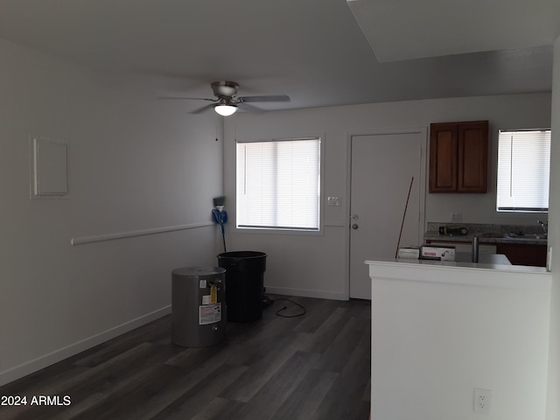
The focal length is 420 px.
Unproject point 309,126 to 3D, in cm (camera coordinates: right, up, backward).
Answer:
(38, 108, -548)

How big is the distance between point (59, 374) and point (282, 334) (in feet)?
6.33

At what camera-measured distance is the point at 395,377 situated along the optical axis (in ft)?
7.68

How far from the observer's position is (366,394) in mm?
2945

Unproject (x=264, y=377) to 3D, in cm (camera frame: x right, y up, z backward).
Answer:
(-12, -127, -321)

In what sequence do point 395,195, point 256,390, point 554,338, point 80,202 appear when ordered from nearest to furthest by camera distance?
point 554,338, point 256,390, point 80,202, point 395,195

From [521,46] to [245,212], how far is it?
416 cm

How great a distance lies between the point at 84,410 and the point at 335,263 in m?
3.40

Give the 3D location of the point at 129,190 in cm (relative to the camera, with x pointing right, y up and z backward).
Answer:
(-149, 20, -422)

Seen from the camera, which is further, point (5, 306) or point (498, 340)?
point (5, 306)

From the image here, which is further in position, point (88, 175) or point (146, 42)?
point (88, 175)

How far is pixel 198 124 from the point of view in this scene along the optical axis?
17.3 ft

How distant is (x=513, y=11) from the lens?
184 centimetres

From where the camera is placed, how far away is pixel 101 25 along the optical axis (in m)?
2.78

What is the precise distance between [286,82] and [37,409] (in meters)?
3.33

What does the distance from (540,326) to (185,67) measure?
125 inches

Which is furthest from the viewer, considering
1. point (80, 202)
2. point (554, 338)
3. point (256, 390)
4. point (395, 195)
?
point (395, 195)

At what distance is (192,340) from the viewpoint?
3.77m

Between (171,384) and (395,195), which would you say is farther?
(395,195)

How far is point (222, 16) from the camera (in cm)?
263

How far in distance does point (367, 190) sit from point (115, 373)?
3425mm

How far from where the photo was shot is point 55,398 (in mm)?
2850

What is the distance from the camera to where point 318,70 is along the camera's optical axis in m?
3.75
